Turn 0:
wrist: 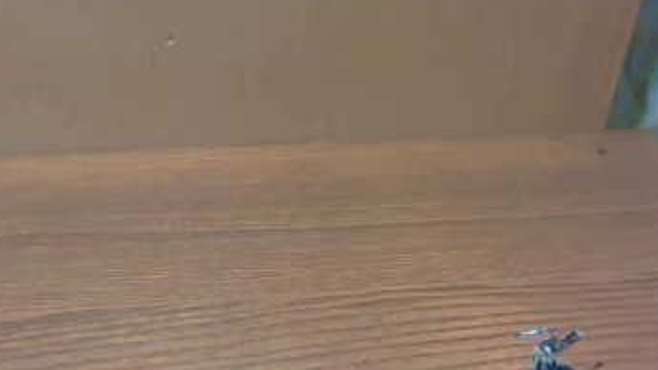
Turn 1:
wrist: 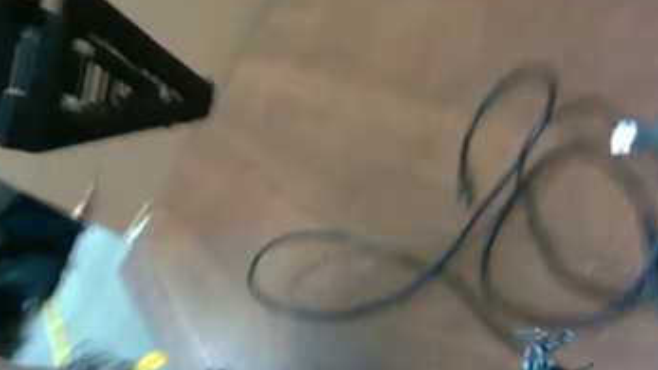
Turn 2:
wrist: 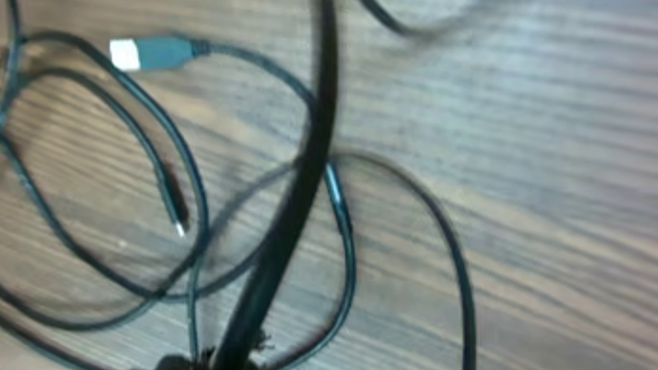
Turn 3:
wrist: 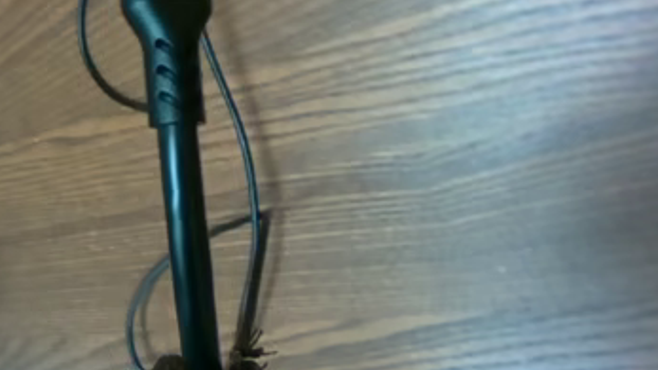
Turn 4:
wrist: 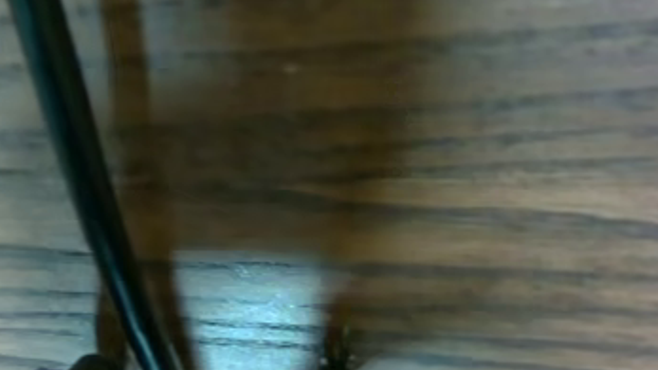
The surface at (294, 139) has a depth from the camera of 8.3 centimetres.
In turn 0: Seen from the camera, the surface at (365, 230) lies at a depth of 49.7 centimetres.
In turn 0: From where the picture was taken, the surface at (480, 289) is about 43.9 centimetres away.
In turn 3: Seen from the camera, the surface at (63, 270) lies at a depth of 46.9 centimetres.
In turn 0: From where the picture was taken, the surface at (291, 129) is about 64.3 centimetres away.
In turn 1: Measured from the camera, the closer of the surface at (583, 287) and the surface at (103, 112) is the surface at (103, 112).
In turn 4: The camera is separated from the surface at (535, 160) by 8.7 centimetres.
